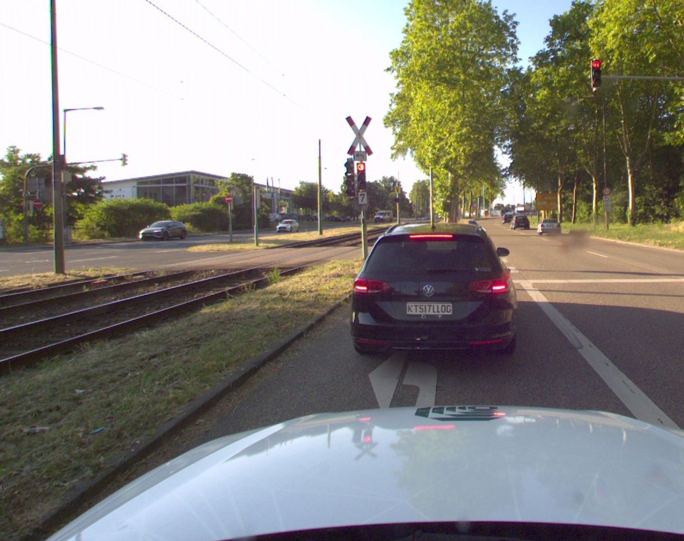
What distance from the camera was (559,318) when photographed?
23.2 ft

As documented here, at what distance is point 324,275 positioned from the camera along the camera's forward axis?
493 inches

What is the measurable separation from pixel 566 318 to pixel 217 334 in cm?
477

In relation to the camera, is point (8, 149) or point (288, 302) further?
point (8, 149)

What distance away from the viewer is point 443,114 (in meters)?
33.6

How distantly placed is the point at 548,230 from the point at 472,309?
3492cm

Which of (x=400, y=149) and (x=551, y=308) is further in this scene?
(x=400, y=149)

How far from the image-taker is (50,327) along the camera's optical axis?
29.9ft

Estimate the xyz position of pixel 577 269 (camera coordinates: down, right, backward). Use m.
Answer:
(0.01, 6.64, -13.23)

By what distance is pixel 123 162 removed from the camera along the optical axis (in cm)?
3772

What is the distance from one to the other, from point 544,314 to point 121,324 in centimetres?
622

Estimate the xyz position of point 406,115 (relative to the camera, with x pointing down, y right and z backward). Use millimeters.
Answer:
(-17544, 7605, -56603)

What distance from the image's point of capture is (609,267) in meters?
13.5

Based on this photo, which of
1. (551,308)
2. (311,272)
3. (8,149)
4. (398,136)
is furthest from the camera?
(398,136)

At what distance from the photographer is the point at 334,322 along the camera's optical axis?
763 cm

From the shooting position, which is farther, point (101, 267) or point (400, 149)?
point (400, 149)

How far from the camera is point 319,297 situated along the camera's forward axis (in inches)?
359

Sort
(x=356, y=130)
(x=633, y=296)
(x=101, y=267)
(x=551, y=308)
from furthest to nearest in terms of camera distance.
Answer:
(x=101, y=267) → (x=356, y=130) → (x=633, y=296) → (x=551, y=308)

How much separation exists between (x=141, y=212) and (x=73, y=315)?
46449 millimetres

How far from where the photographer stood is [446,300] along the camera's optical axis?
4.82 metres

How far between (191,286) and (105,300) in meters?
1.76

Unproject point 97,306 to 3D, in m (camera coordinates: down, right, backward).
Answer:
(0.61, -4.58, -11.32)

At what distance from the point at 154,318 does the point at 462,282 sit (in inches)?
234
